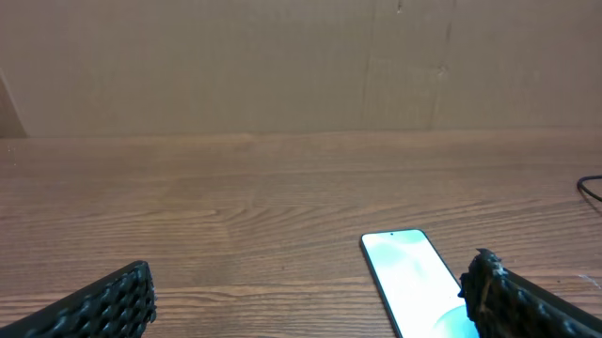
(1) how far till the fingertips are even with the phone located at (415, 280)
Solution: 14.9 cm ahead.
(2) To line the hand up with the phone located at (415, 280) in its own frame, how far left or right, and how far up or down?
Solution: Move the gripper 11.1 cm to the right and 15.5 cm down.
